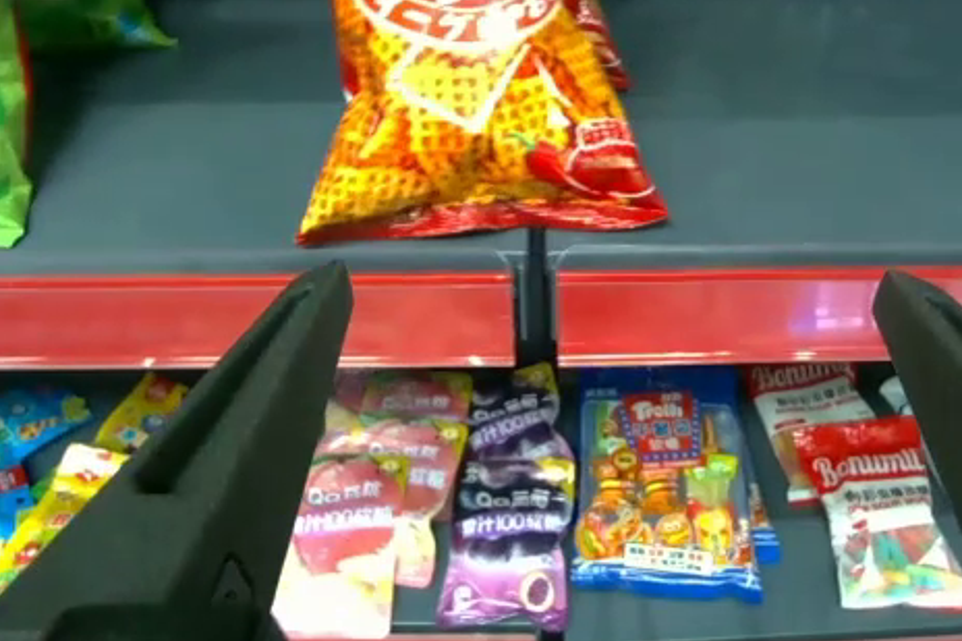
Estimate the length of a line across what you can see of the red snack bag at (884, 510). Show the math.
Physical span ≈ 14.0 cm
Opposite edges: (858, 422), (912, 605)
Span in pixels = √((912 − 858)² + (605 − 422)²) = 191 px
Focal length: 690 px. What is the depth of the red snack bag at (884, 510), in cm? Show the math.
Distance from the camera = focal length × physical span / span in pixels = 690 × 14.0 / 191 = 50.6 cm
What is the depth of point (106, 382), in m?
0.62
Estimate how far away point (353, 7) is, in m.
0.23
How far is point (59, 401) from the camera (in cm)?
59.7
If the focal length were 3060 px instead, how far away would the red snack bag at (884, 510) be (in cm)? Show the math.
Distance from the camera = focal length × physical span / span in pixels = 3060 × 14.0 / 191 = 224.3 cm
